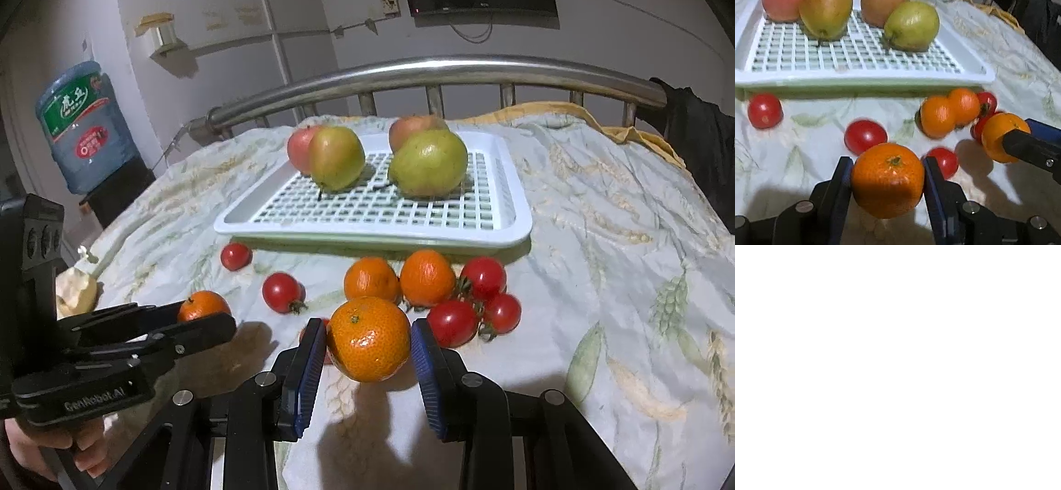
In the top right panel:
how wide the dimpled round mandarin at pixel (888, 185) is?
Answer: 3.6 cm.
Of the two, the dimpled round mandarin at pixel (888, 185) and the white grid tray at pixel (852, 76), which one is farther back?
Answer: The white grid tray.
what's the real distance the dimpled round mandarin at pixel (888, 185) to the white grid tray at pixel (852, 76)
Answer: 11.9 cm.
